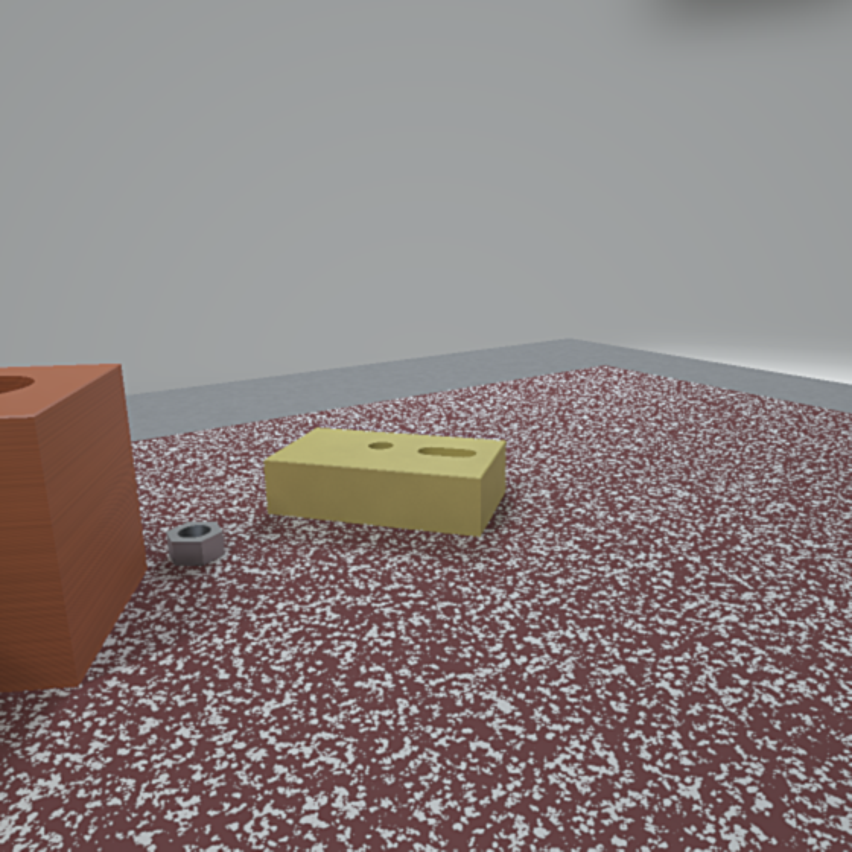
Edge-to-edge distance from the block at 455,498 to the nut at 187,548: 35 millimeters
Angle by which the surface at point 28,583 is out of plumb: 0°
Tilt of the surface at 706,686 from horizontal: 0°
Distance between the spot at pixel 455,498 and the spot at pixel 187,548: 106 millimeters
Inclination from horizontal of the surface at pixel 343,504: 90°
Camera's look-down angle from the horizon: 15°
